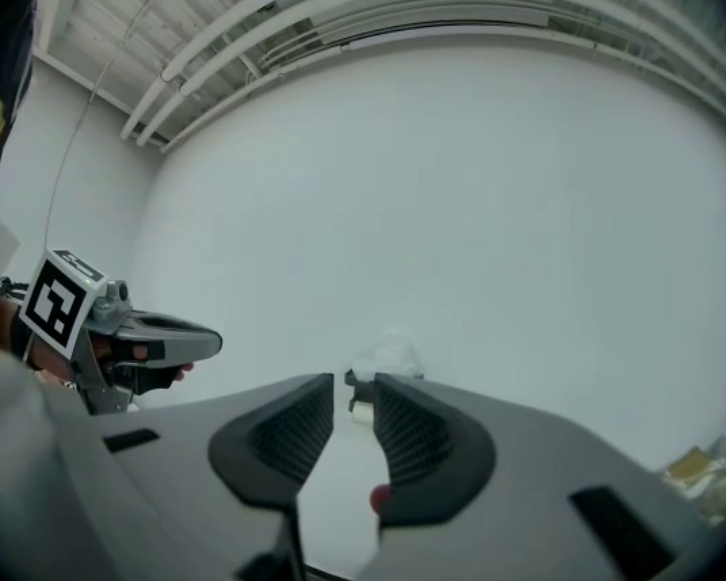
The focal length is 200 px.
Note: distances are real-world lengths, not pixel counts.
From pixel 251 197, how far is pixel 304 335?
0.599 m

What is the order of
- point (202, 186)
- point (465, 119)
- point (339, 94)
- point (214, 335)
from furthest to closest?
1. point (202, 186)
2. point (339, 94)
3. point (465, 119)
4. point (214, 335)

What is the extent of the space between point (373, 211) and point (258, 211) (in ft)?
1.496

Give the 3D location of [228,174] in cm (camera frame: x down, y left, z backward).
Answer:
(-56.6, 66.2, -79.5)

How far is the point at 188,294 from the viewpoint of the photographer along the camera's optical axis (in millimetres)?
772

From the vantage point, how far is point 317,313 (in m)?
0.564

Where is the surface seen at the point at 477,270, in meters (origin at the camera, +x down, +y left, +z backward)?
(-0.046, -0.276, -0.457)

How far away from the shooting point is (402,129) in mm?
552

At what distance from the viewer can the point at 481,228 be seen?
462mm

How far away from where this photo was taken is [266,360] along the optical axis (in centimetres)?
60.0

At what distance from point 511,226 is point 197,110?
2473mm

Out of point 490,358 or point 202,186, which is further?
point 202,186

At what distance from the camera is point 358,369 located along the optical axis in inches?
16.95

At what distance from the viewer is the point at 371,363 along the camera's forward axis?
1.443 ft

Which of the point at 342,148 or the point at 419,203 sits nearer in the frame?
the point at 419,203

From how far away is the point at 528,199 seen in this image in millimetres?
428

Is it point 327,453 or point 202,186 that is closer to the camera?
point 327,453

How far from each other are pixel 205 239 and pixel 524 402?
50.50 inches

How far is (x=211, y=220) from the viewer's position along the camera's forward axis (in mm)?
782

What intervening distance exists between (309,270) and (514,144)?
0.732 meters

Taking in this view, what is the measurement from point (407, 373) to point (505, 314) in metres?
0.267

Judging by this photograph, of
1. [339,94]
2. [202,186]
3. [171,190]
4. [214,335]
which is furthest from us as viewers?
[171,190]

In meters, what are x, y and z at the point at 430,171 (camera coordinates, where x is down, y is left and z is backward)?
(-0.337, -0.194, -0.513)
